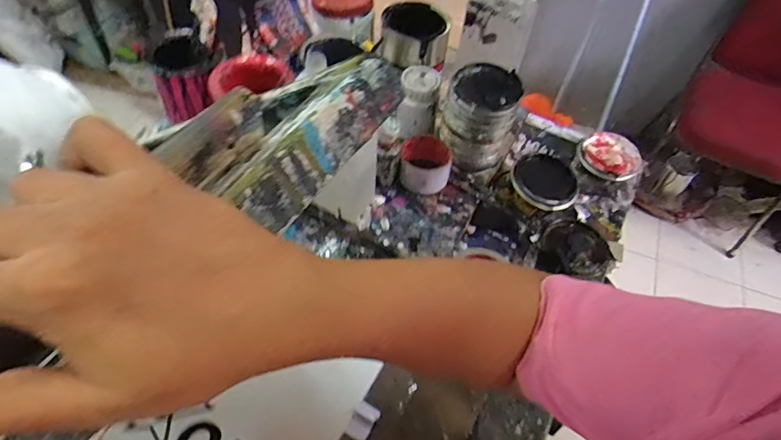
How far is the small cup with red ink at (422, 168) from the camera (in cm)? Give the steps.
Edges: (425, 135), (425, 195)
Real size: about 9.1 cm
Size in the image = 195 - 135 = 60 px
Focal length: about 480 px
Depth = focal length * real size / size in the image = 480 * 9.1 / 60 = 72.8 cm
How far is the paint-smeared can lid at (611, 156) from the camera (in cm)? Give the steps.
Edges: (578, 156), (641, 156)
Real size: about 10.7 cm
Size in the image = 641 - 578 = 63 px
Depth = focal length * real size / size in the image = 480 * 10.7 / 63 = 81.5 cm
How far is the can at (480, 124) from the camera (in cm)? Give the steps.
Edges: (480, 62), (480, 172)
Real size: about 16.9 cm
Size in the image = 172 - 62 = 110 px
Depth = focal length * real size / size in the image = 480 * 16.9 / 110 = 73.7 cm
